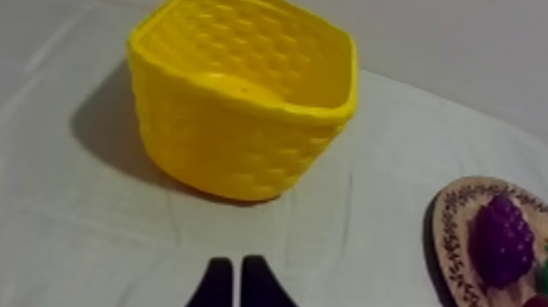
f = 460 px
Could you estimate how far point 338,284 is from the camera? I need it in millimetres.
Approximately 370 mm.
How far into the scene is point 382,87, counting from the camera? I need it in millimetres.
Approximately 710 mm.
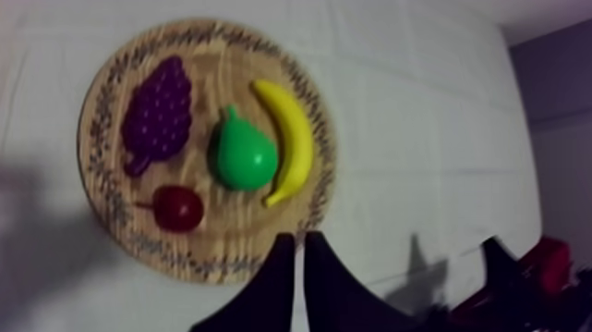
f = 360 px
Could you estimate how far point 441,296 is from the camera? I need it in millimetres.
Approximately 607 mm.
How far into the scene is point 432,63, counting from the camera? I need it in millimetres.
Approximately 711 mm.
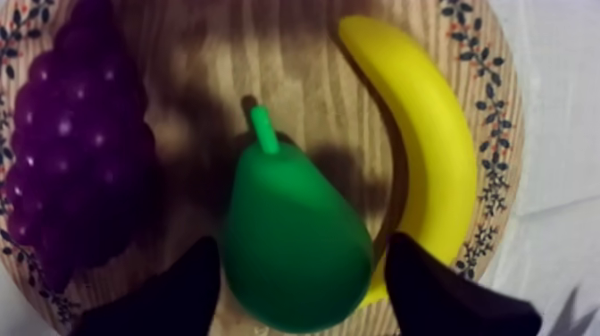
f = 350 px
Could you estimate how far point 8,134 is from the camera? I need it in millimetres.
Approximately 135 mm.
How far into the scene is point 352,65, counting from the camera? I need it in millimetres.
Approximately 166 mm.
